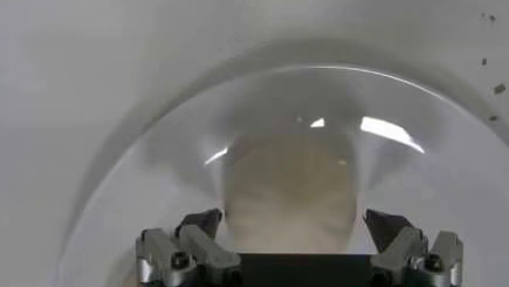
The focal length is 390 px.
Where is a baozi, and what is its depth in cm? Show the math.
Location: (289, 192)
Edge pixels: (225, 193), (353, 193)
Size in the image = 353 - 225 = 128 px
Physical size: about 8.2 cm
Depth = focal length * physical size / size in the image = 390 * 8.2 / 128 = 25.0 cm
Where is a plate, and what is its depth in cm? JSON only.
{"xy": [459, 179], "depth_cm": 24.7}
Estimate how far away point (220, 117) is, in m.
0.23
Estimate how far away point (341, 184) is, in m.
0.25
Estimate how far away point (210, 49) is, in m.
0.25
